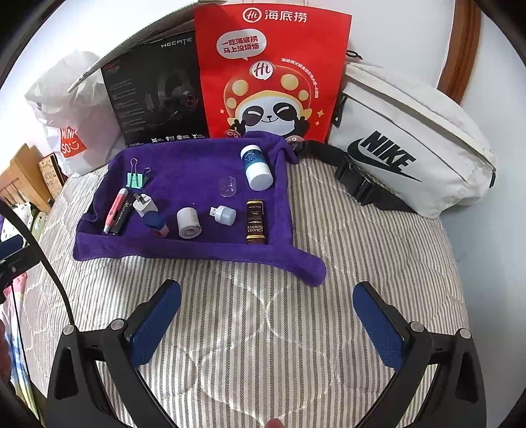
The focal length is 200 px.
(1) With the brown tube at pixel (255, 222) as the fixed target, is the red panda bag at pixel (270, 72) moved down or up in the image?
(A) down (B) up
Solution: A
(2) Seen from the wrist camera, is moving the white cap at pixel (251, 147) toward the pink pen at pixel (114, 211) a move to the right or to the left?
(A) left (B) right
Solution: A
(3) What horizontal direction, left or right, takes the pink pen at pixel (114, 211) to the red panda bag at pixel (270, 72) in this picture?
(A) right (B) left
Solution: A
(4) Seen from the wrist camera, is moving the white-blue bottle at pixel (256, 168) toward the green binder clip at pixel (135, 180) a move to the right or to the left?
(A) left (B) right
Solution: A
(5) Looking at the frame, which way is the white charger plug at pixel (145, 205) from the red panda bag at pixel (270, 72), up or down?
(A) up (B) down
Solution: B
